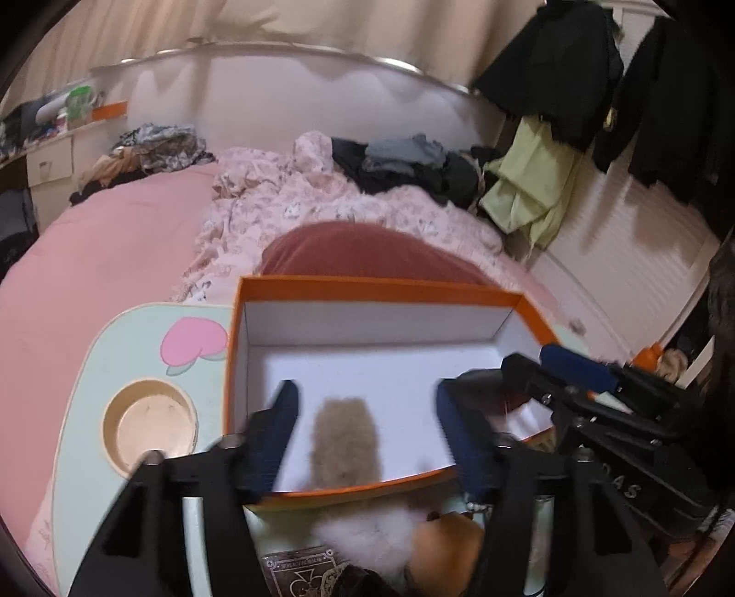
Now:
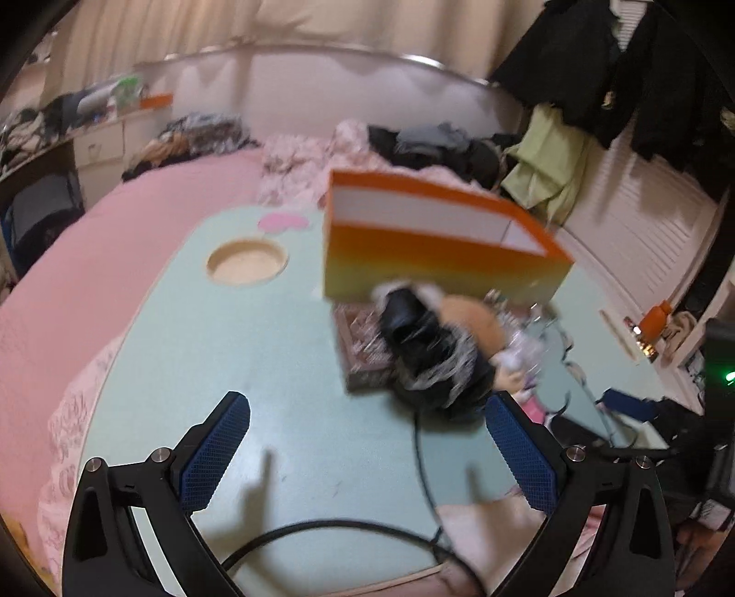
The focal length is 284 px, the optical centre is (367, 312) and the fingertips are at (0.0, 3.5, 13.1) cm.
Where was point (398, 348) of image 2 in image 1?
out of view
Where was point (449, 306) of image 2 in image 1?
[421, 547]
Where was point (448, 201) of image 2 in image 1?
[421, 302]
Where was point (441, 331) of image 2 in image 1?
out of view
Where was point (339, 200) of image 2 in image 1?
[255, 320]
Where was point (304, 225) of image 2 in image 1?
[221, 345]
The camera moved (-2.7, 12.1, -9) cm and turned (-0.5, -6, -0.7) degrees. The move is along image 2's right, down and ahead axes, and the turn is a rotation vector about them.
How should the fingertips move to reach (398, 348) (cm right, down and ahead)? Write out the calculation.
Same point in image 1: out of view, so can't triangulate
Estimated depth ≈ 12.7 cm
Right of the camera = (x − centre x) × depth / focal length = (398 − 367) × 12.7 / 284 = 1.4 cm
Down from the camera = (y − centre y) × depth / focal length = (348 − 312) × 12.7 / 284 = 1.6 cm
From the fingertips = (right, down, depth) − fingertips = (1.4, 1.6, 12.7) − (0.0, 3.5, 13.1) = (1.4, -1.9, -0.4) cm
Between the fingers? no
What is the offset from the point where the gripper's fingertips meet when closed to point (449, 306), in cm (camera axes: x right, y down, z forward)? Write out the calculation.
Same point in image 1: (421, 547)
Lens distortion: too large to triangulate
Estimated depth ≈ 19.0 cm
Right of the camera = (x − centre x) × depth / focal length = (449 − 367) × 19.0 / 284 = 5.5 cm
Down from the camera = (y − centre y) × depth / focal length = (306 − 312) × 19.0 / 284 = -0.4 cm
From the fingertips = (right, down, depth) − fingertips = (5.5, -0.4, 19.0) − (0.0, 3.5, 13.1) = (5.5, -3.9, 5.9) cm
Between the fingers? no
